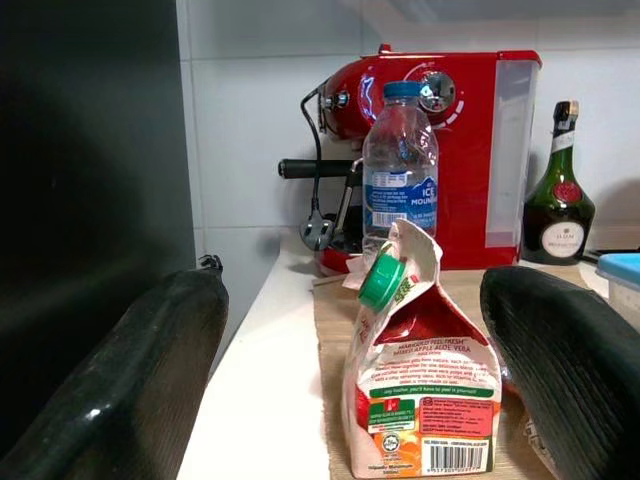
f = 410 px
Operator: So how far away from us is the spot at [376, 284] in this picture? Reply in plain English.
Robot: The photo places the spot at [376, 284] at a depth of 19.9cm.
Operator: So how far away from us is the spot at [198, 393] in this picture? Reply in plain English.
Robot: The photo places the spot at [198, 393] at a depth of 8.2cm.
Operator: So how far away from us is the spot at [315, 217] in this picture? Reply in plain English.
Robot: The photo places the spot at [315, 217] at a depth of 53.8cm.
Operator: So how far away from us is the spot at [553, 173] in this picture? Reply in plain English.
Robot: The photo places the spot at [553, 173] at a depth of 58.5cm.
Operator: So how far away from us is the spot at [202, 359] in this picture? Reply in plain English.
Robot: The photo places the spot at [202, 359] at a depth of 8.2cm.
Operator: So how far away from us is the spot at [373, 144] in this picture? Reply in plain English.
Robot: The photo places the spot at [373, 144] at a depth of 33.0cm.
